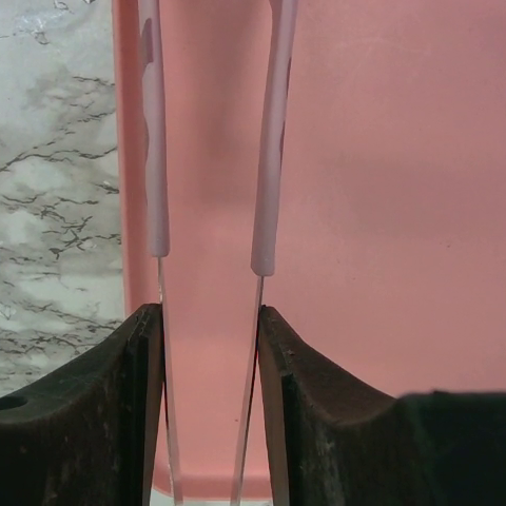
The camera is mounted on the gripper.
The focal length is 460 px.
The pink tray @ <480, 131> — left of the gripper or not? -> No.
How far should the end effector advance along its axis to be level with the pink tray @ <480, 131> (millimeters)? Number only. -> 76
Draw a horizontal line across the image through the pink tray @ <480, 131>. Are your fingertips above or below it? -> Below.
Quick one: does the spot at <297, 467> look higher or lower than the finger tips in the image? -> Lower.
